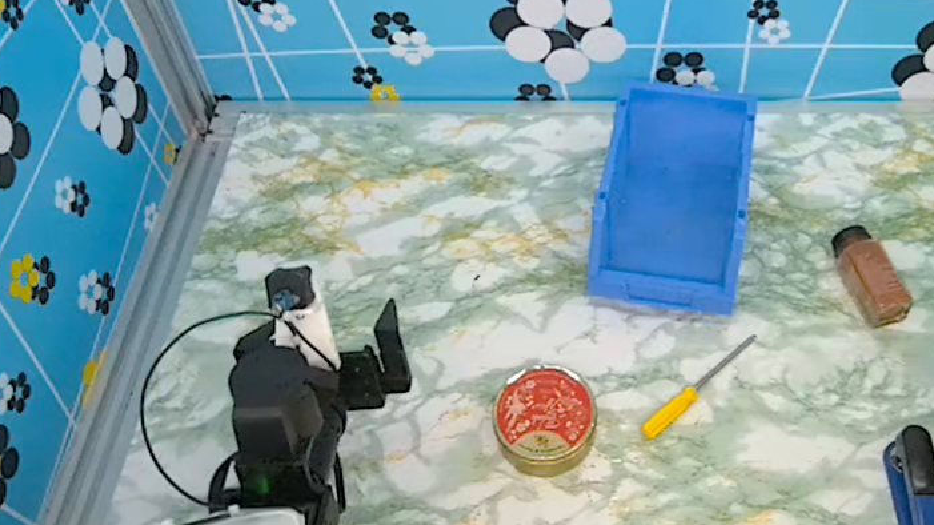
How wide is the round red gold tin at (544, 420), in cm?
11.1
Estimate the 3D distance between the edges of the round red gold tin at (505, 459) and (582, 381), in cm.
10.2
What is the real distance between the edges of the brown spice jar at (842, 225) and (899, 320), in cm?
12.0
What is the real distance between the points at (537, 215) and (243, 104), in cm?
42.8
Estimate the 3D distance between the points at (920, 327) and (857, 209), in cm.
16.1
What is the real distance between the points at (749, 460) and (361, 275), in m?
0.460
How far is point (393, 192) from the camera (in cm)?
113.9
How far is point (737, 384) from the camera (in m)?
0.987
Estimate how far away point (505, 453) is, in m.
0.918
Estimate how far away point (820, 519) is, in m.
0.898
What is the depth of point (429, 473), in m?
0.928
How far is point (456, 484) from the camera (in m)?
0.924
